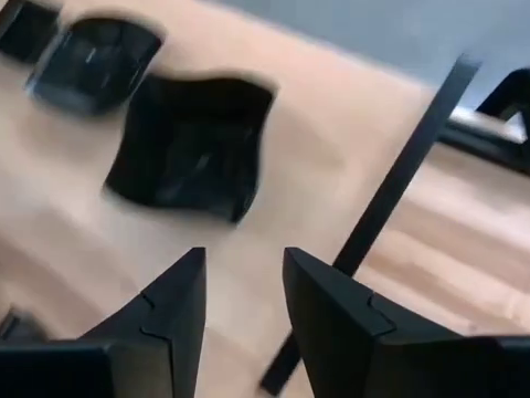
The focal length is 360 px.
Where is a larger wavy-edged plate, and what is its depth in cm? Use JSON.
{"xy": [191, 149], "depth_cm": 22.3}
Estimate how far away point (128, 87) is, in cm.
24.9
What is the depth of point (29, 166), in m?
0.275
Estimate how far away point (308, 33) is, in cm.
139.1
